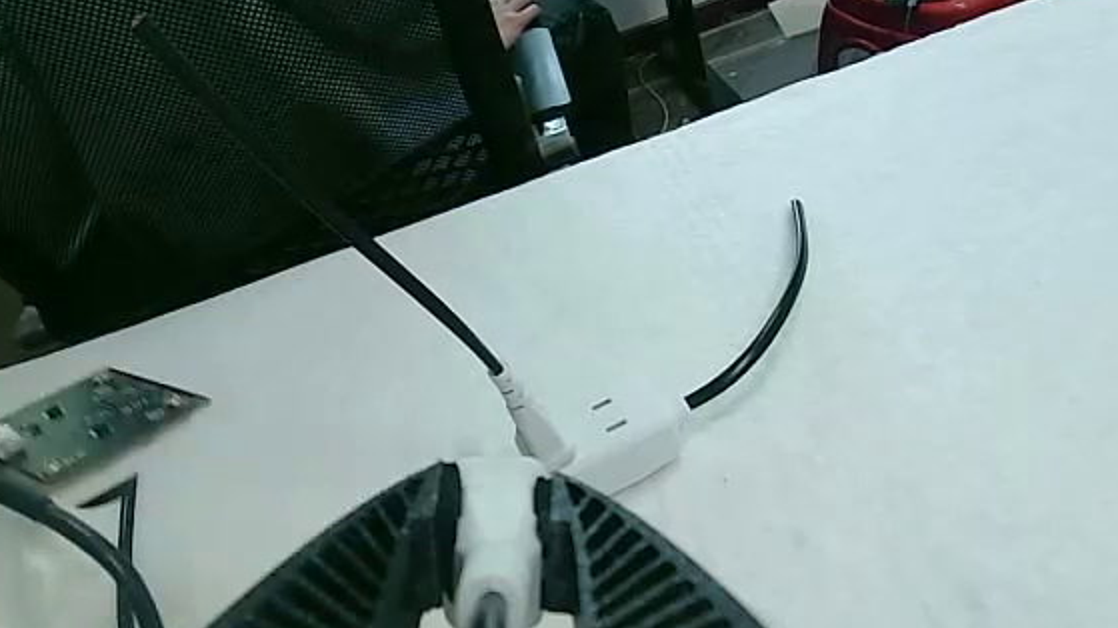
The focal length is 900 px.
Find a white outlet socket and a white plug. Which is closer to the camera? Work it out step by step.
White outlet socket: at (633, 441), depth ≈ 27.8 cm
White plug: at (497, 561), depth ≈ 11.6 cm
Comparison: 11.6 < 27.8
Answer: white plug
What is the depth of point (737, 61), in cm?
160.6
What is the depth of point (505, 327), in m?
0.367
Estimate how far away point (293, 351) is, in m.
0.401
